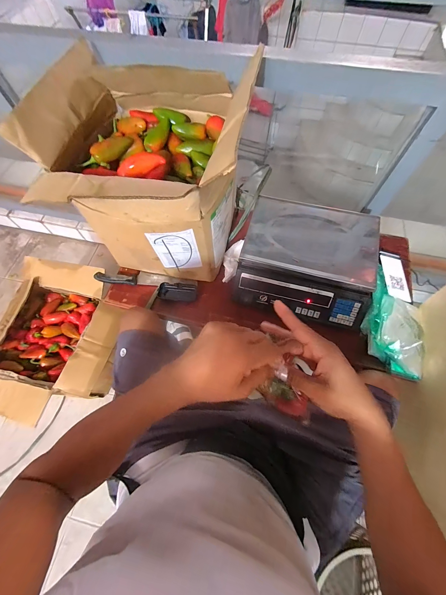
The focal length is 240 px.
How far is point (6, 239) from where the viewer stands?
1.465 metres

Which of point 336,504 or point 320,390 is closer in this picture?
point 320,390

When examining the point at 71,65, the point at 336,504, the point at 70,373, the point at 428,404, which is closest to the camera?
the point at 336,504

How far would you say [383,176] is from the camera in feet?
2.214

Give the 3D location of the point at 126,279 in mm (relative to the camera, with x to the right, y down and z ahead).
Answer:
(-286, -53, 703)

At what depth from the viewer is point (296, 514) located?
1.275ft

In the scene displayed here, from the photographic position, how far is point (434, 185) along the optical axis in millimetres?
1673

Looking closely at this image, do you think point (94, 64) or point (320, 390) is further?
point (94, 64)

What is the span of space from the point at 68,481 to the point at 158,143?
2.148 ft

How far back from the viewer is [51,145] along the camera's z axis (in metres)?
0.448

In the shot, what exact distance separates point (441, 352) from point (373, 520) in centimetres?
41.1

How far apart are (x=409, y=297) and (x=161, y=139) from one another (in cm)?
77.9

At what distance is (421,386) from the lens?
1.868 feet

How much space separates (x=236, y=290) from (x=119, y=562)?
532 millimetres

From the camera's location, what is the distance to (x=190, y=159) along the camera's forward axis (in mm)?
556

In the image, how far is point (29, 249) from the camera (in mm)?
1393

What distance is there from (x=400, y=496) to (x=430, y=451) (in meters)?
0.345

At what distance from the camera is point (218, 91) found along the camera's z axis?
1.728 ft

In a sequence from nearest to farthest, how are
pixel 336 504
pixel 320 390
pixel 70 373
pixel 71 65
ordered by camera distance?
pixel 320 390 < pixel 336 504 < pixel 71 65 < pixel 70 373

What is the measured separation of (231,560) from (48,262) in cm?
95.8

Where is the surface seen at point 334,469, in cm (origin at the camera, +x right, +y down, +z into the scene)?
(19.5, 30.0, 41.6)

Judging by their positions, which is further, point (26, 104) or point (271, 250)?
point (271, 250)

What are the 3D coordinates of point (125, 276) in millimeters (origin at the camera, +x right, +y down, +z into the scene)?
(-289, -62, 703)
